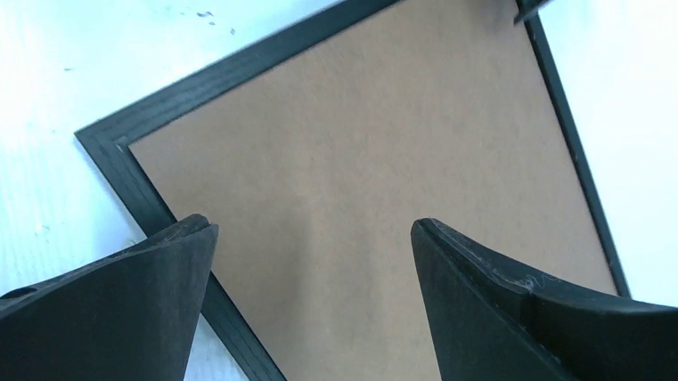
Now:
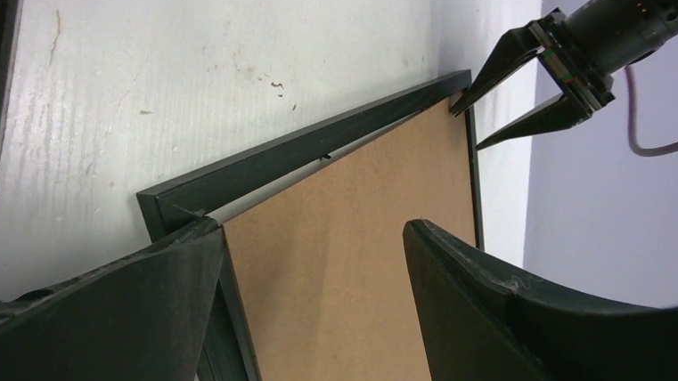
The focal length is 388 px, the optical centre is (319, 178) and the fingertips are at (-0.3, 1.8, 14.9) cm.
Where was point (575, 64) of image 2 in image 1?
out of view
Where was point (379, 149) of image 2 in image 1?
[337, 50]
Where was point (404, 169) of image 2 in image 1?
[389, 65]
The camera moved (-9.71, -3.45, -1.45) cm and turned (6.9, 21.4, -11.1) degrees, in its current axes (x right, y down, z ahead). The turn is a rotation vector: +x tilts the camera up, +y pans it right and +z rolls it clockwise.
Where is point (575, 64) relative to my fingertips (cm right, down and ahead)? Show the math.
Same point in image 1: out of view, so can't triangulate
Depth by eye ~ 27.9 cm
Right of the camera ~ 18.7 cm
Down from the camera ~ -8.3 cm
From the fingertips = (right, down, depth) - fingertips = (18.7, -8.3, 27.9) - (-0.3, 1.8, 14.9) = (19.0, -10.1, 13.0) cm
Between the fingers? no
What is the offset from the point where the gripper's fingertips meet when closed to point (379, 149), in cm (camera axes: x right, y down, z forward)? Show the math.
Same point in image 1: (337, 50)
Lens distortion: small
Without the rotation = (337, 50) rotated by (-6.9, -21.4, 11.1) degrees = (211, 88)
Disparity in x = 211 - 379 = -168 px
Pixels from centre = 211 - 319 = -108 px
Depth = (focal length * move right - pixels from centre * move ahead) / disparity = (388 * (-9.71) - (-108) * (-1.45)) / (-168) = (-3767.48 - 156.6) / (-168) = -3924.08 / (-168) = 23.4 cm
Right of the camera = (x - centre x) * depth / focal length = (379 - 319) * 23.4 / 388 = 3.6 cm
Down from the camera = (y - centre y) * depth / focal length = (149 - 178) * 23.4 / 388 = -1.7 cm
From the fingertips = (right, down, depth) - fingertips = (3.6, -1.7, 23.4) - (-0.3, 1.8, 14.9) = (3.9, -3.5, 8.5) cm
Between the fingers? no
